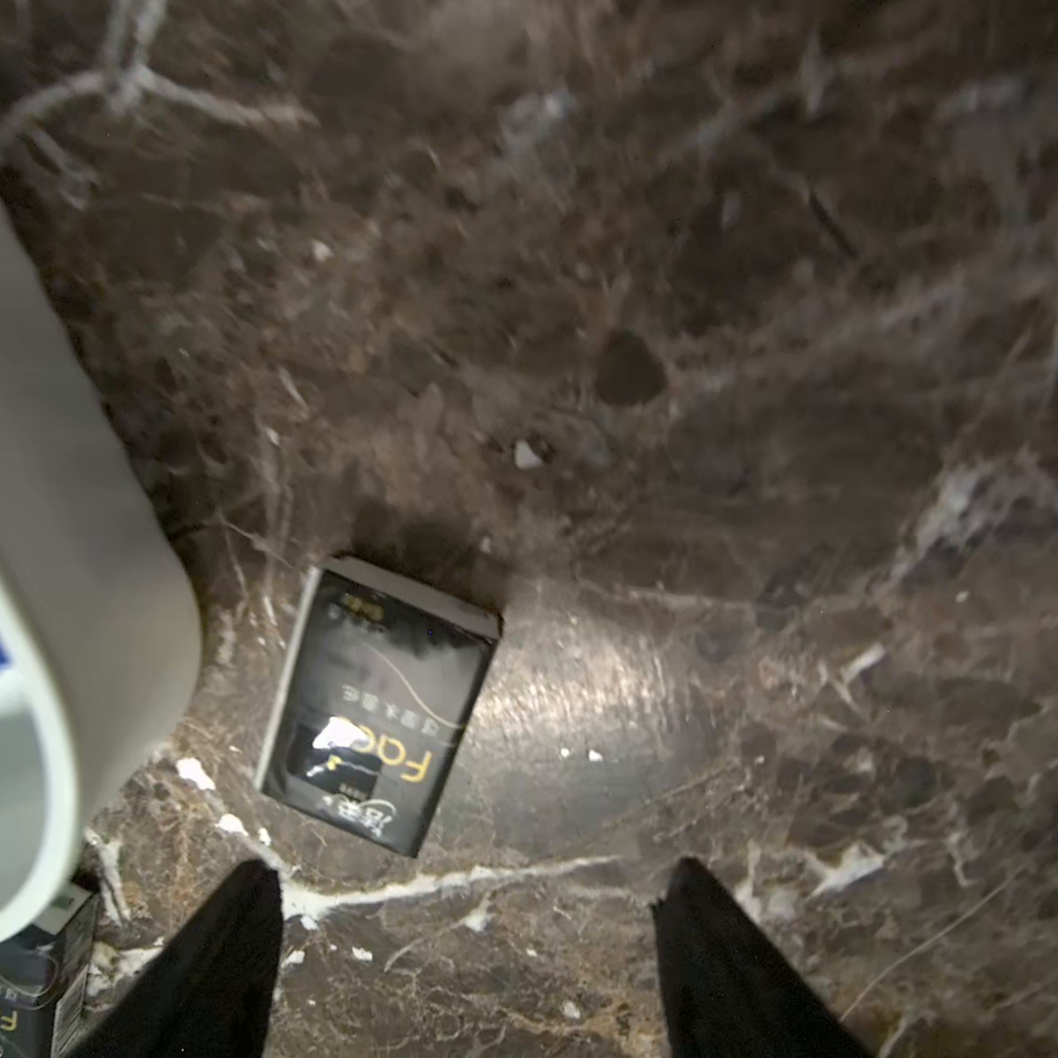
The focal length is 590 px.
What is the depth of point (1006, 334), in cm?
12.7
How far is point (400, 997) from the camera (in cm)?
19.3
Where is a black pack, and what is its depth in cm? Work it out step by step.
Position in the image: (378, 706)
Opposite edges: (285, 671), (464, 738)
Span in the image = √((464 - 285)² + (738 - 671)²) = 191 px
Real span ≈ 4.7 cm
Distance = focal length × real span / span in the image = 590 × 4.7 / 191 = 14.5 cm
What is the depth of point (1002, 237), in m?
0.12
